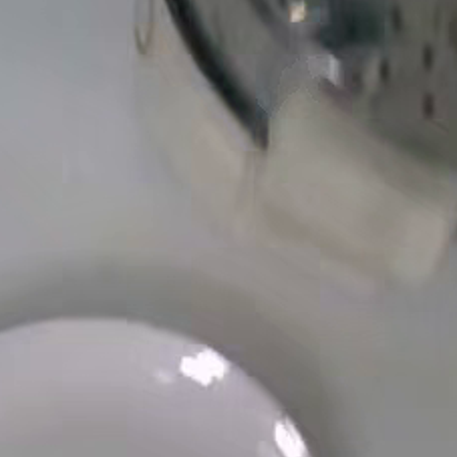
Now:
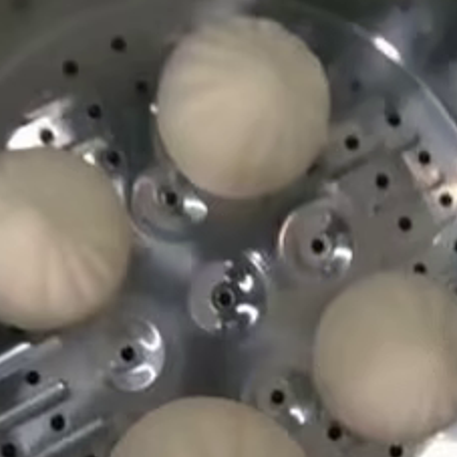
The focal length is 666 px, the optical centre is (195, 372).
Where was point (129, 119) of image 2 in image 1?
out of view
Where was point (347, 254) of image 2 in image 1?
out of view
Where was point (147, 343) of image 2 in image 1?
out of view
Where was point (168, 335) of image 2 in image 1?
out of view
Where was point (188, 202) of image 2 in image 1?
out of view
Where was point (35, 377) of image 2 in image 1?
out of view
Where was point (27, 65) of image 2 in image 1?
out of view
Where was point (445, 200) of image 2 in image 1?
out of view
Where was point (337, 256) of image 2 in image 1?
out of view
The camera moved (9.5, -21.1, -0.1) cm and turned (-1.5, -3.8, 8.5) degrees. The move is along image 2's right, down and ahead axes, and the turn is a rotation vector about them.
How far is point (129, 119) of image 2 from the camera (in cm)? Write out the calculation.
In image 1: out of view, so can't triangulate
Estimated depth ≈ 30.2 cm
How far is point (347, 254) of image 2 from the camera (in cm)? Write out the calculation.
In image 1: out of view, so can't triangulate
Estimated depth ≈ 31.1 cm
